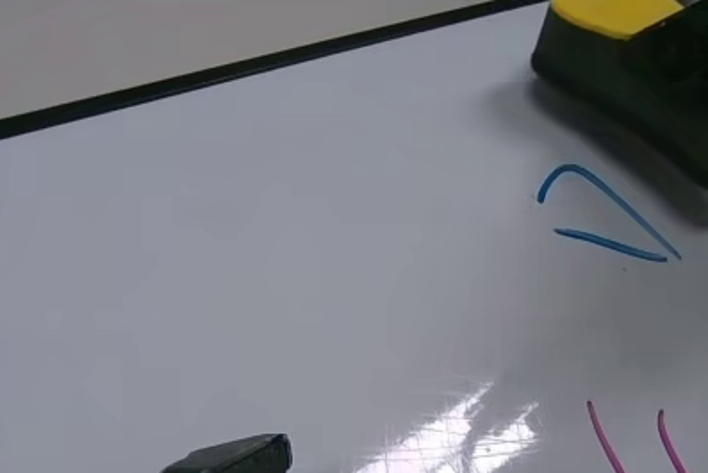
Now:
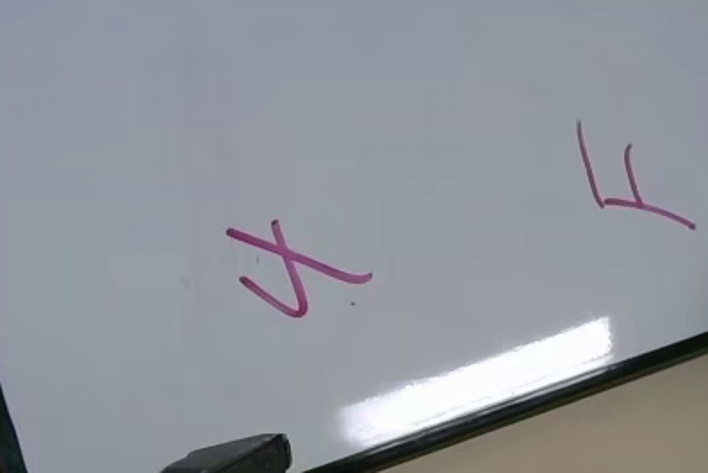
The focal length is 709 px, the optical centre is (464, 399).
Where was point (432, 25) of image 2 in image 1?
[390, 339]
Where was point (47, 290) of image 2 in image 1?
out of view
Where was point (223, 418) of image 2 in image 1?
out of view
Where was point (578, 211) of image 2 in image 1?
out of view
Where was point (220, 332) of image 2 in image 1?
out of view
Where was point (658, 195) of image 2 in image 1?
out of view
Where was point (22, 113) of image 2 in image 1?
out of view
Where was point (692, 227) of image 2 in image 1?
out of view
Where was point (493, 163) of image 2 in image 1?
out of view
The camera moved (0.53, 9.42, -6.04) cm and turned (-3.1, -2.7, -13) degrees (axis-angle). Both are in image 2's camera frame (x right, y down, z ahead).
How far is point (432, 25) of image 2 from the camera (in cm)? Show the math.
In image 1: (390, 339)
Lens distortion: small
Without the rotation = (390, 339) rotated by (3.1, 2.7, 13) degrees = (443, 289)
Shift in y = 289 - 25 = 264 px
Pixels from centre = 289 - 399 = -110 px
Depth = (focal length · move down - pixels from centre · move ahead) / shift = (709 · 9.42 - (-110) · (-6.04)) / 264 = (6678.78 - 664.4) / 264 = 6014.38 / 264 = 22.8 cm
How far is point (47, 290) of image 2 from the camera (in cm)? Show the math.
In image 1: out of view, so can't triangulate
Depth by eye ≈ 16.4 cm
